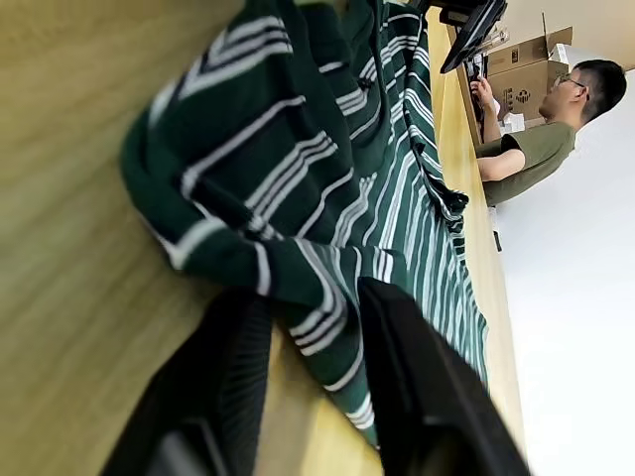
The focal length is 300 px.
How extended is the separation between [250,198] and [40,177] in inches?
1.91

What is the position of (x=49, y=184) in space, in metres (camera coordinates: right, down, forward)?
(-0.055, -0.015, 0.061)

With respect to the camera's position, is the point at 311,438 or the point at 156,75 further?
the point at 311,438

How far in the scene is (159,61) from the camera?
0.083 meters

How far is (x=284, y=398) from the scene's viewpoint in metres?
0.104

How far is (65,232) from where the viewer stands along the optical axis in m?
0.062

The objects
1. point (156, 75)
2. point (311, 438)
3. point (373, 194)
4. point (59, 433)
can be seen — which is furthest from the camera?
point (373, 194)

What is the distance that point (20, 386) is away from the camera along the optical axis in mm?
53

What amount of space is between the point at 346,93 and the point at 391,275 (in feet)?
0.315

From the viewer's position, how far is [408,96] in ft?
0.822

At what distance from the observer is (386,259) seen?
166 mm

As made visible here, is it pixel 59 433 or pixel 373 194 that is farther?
pixel 373 194

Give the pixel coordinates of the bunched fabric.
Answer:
(299,288)

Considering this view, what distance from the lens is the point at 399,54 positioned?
246 millimetres

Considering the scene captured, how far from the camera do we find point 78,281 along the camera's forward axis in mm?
63

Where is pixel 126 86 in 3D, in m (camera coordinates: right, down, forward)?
(-0.048, -0.043, 0.076)

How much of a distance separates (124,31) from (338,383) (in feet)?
0.416

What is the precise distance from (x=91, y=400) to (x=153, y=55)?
0.087m
